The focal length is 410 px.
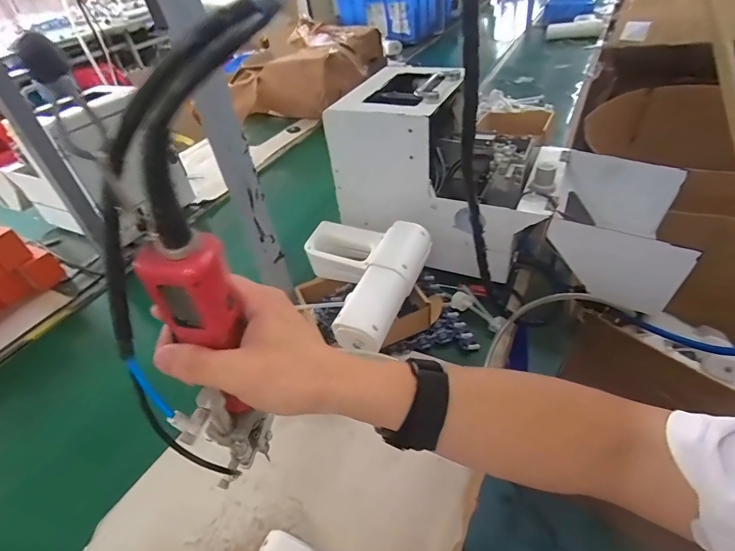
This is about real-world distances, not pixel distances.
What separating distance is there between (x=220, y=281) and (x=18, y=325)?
0.780 metres

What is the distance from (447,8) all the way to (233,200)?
2212 mm

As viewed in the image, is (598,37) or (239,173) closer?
(239,173)

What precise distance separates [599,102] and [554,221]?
7.021 ft

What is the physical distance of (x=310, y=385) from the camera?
10.18 inches

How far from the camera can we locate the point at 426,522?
1.441 ft

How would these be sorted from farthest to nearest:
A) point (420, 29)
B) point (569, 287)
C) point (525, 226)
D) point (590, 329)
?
point (420, 29) > point (590, 329) > point (569, 287) > point (525, 226)

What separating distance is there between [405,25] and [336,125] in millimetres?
1693

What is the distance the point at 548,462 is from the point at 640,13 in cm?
219.0

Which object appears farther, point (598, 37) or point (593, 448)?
point (598, 37)

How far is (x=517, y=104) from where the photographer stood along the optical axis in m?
1.264

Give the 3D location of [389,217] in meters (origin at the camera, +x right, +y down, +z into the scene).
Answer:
(0.037, -0.098, 0.694)

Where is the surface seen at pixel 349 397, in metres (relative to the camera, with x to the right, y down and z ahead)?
(-0.012, 0.081, 0.272)

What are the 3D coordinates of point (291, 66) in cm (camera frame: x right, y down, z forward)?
(-22.4, -61.8, 120.7)

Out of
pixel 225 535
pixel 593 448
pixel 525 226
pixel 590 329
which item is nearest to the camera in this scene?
pixel 593 448

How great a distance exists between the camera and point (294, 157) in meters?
1.270

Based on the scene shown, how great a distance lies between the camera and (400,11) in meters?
1.915

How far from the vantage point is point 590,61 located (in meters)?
1.745

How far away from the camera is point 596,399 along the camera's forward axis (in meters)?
0.304

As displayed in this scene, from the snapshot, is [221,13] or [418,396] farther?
[418,396]

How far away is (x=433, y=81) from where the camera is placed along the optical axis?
2.230 feet

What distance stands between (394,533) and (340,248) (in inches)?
15.24

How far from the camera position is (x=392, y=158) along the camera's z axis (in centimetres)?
61.5
